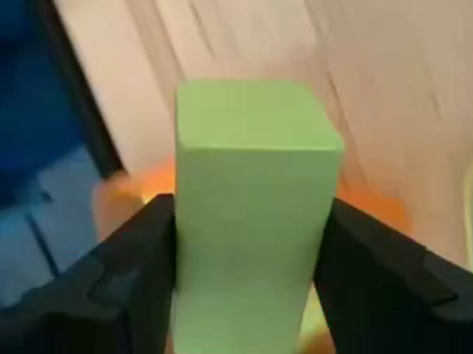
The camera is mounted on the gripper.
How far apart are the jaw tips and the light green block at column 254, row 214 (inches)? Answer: around 0.9 inches
